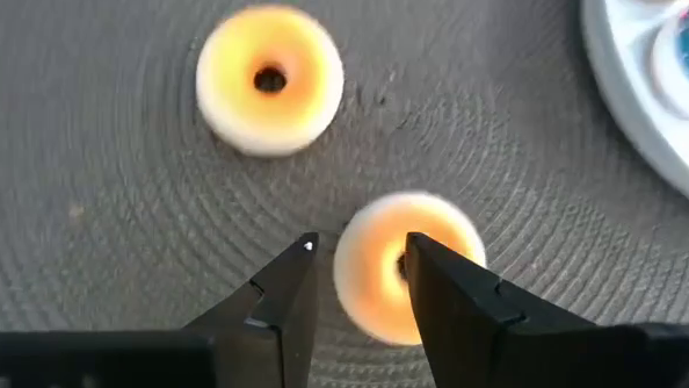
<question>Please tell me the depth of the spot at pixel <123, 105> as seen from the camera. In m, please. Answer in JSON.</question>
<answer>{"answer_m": 0.129}</answer>
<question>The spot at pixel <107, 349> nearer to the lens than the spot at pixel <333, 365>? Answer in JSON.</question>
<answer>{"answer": true}</answer>
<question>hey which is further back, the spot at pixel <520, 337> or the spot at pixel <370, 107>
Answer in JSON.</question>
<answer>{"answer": "spot at pixel <370, 107>"}</answer>
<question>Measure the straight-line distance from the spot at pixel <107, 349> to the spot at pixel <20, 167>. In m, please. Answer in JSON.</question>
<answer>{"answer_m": 0.127}</answer>
